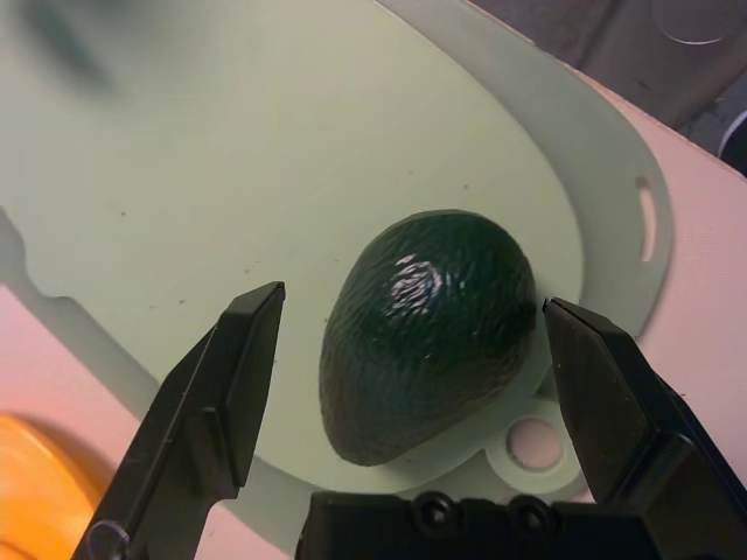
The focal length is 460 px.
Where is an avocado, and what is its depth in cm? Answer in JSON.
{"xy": [426, 333], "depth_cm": 11.7}
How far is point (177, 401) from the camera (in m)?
0.079
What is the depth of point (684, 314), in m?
0.158
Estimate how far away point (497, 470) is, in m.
0.177
